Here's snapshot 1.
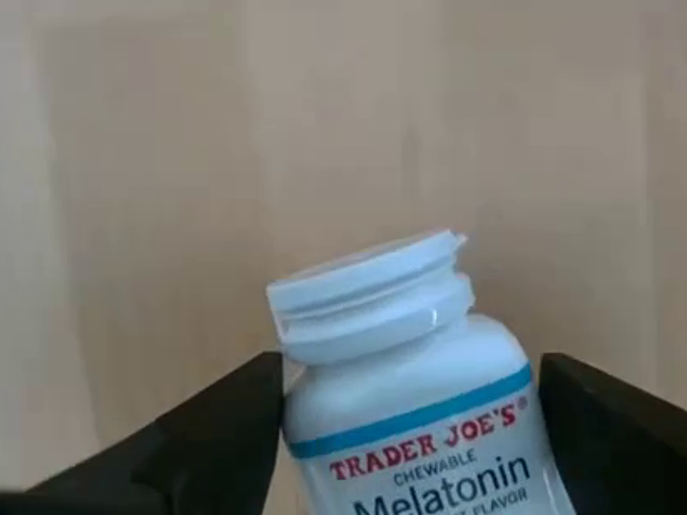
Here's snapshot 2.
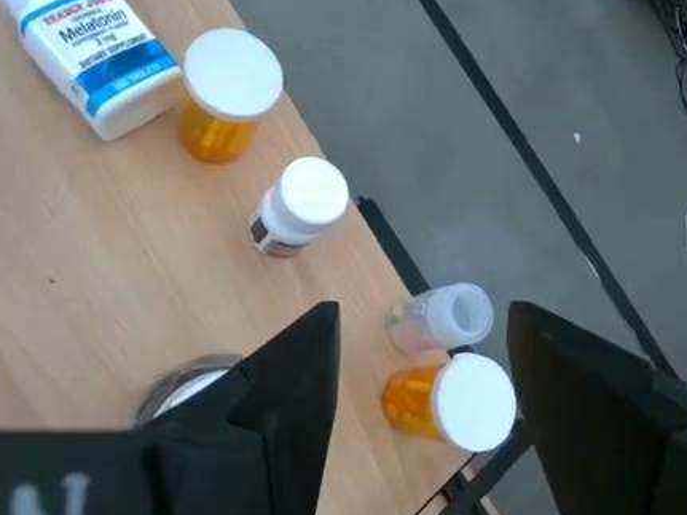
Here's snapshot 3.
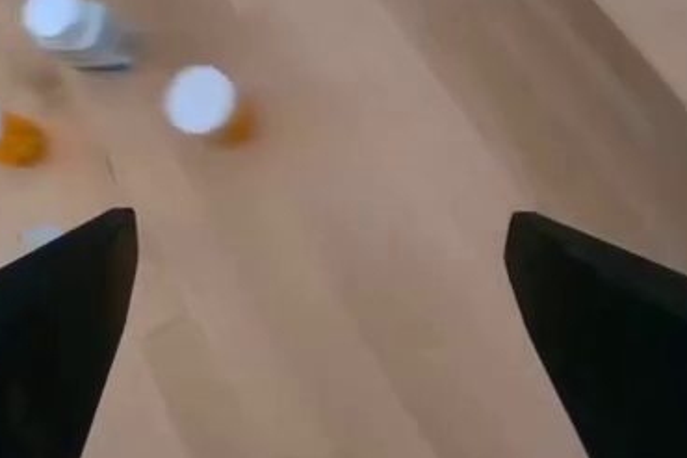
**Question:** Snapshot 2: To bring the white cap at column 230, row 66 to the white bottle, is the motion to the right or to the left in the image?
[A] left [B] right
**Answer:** A

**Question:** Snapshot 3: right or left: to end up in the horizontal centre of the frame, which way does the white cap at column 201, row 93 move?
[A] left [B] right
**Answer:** B

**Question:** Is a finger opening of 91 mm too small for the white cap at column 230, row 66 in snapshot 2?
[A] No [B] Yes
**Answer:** A

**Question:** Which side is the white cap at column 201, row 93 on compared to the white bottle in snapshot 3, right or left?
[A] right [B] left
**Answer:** A

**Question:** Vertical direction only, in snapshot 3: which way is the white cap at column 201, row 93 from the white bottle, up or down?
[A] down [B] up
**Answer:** A

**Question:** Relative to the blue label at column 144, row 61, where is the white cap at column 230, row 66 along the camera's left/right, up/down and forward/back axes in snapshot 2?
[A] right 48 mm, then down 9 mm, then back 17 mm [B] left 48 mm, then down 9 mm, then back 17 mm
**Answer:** A

